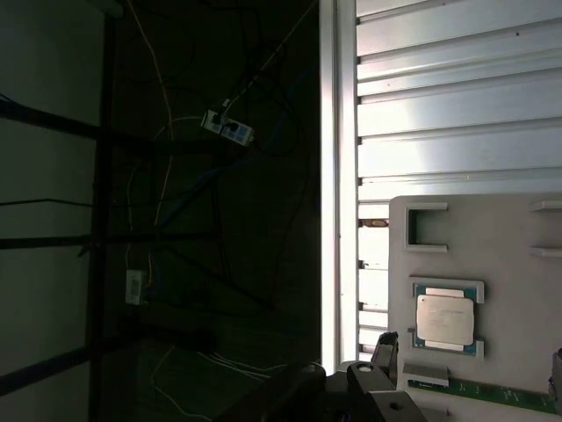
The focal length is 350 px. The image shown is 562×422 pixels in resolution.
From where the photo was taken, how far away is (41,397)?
4.092 ft

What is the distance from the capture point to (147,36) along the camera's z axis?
1.42 metres

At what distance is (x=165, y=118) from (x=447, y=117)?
1271mm

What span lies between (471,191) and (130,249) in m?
1.40

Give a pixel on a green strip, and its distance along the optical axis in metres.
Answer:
(492, 390), 0.258 metres

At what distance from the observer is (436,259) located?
0.943 ft

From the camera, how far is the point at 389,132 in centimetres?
30.6

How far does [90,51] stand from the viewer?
1381mm

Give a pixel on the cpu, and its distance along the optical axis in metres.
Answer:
(447,319), 0.276 metres

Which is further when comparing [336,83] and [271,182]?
[271,182]

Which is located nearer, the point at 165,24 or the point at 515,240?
the point at 515,240

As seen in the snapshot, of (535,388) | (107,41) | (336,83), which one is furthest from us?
(107,41)

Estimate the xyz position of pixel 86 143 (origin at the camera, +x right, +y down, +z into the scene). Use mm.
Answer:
(-770, -295, 1377)

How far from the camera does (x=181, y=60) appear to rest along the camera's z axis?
133.8 cm

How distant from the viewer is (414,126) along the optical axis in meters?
0.30

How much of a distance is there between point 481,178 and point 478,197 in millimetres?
16

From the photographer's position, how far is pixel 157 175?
1.38 m

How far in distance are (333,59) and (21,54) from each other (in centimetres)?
128.1

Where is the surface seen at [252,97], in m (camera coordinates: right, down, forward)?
(-0.094, -0.418, 1.208)
